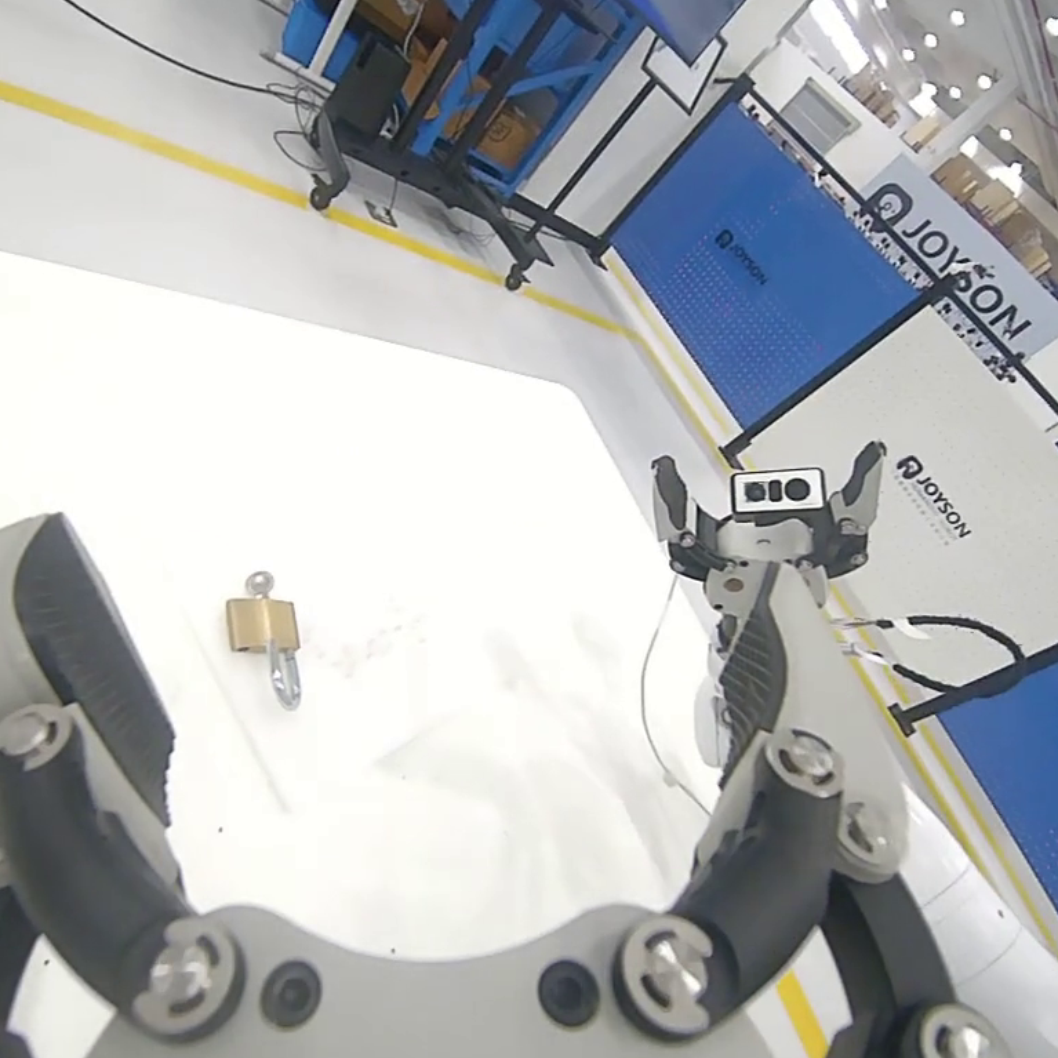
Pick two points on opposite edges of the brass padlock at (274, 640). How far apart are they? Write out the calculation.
Actual span ≈ 4.5 cm
Opposite edges: (230, 646), (299, 637)
Span in pixels = √((299 − 230)² + (646 − 637)²) = 70 px
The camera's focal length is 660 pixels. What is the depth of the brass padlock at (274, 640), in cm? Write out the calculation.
Distance from the camera = focal length × actual span ÷ span in pixels = 660 × 4.5 ÷ 70 = 42.4 cm
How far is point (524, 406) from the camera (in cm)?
81.1
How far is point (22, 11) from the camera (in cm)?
183.6
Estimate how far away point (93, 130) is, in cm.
174.5
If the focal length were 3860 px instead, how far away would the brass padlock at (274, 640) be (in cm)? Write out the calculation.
Distance from the camera = focal length × actual span ÷ span in pixels = 3860 × 4.5 ÷ 70 = 248.1 cm
